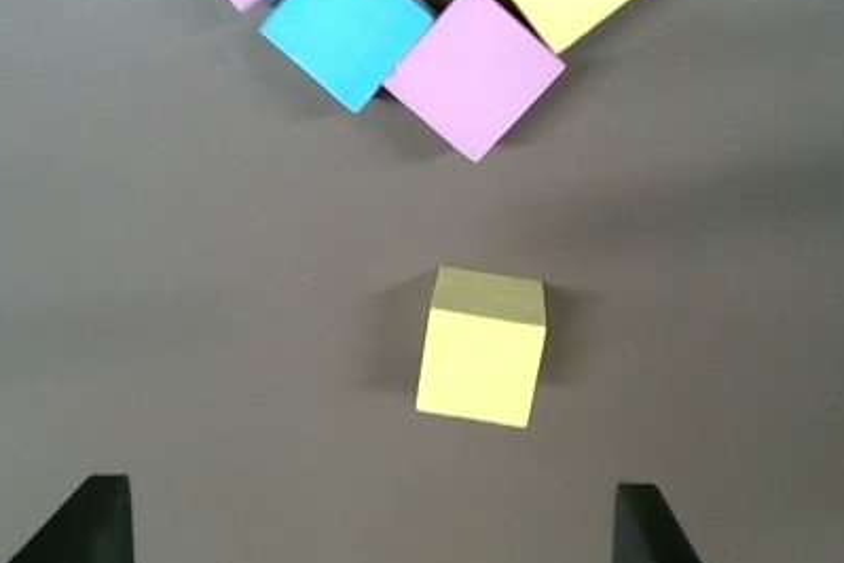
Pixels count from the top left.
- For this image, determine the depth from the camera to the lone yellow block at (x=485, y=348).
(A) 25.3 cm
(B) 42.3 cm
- (B)
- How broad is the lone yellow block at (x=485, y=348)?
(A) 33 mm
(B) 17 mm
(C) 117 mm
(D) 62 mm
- (D)
